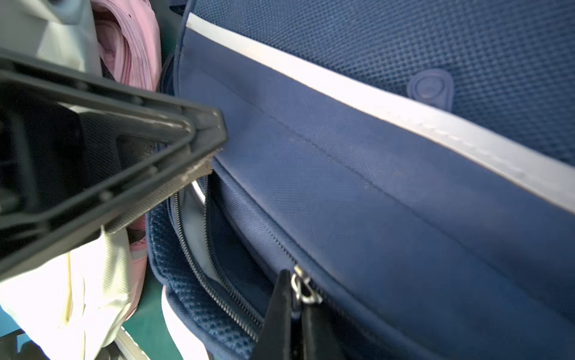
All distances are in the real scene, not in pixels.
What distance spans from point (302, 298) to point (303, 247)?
0.060 feet

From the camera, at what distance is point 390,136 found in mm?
71

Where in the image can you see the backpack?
(388, 192)

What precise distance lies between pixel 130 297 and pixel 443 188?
0.23 meters

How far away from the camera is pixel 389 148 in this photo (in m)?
0.07

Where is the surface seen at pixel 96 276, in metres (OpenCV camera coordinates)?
(-0.151, 0.076, 0.160)

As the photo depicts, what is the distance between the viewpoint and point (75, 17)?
0.18 meters

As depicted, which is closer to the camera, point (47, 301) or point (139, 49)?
point (47, 301)

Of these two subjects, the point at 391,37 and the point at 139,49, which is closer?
the point at 391,37

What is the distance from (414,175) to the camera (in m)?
0.07

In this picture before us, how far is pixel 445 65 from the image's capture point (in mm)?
64

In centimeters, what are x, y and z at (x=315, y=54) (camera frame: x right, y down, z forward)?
(1.3, -4.9, 8.9)

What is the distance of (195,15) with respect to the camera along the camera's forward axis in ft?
0.45

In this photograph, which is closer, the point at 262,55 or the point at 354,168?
the point at 354,168

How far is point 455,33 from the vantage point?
0.206 feet

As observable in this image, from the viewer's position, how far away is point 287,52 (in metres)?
0.10

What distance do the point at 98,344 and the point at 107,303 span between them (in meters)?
0.05

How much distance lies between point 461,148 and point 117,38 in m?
0.34
